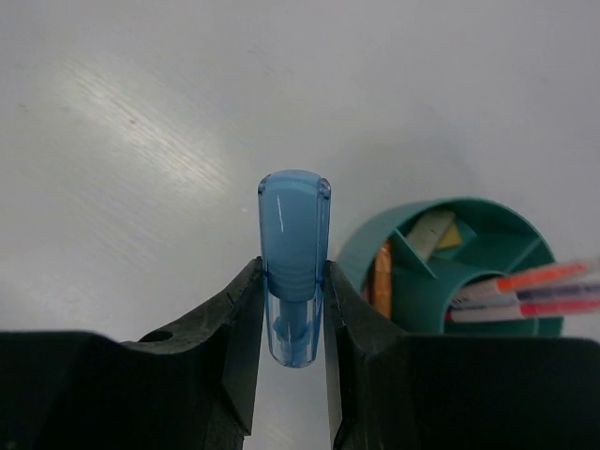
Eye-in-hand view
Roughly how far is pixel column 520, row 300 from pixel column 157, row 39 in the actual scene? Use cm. Somewhere around 31.6cm.
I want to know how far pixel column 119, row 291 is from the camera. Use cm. Estimated at 28.5cm.
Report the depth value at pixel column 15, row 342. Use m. 0.034m, roughly.
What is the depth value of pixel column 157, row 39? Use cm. About 28.8cm.
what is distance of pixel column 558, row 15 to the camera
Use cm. Estimated at 35.3cm.
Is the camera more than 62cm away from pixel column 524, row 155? nope
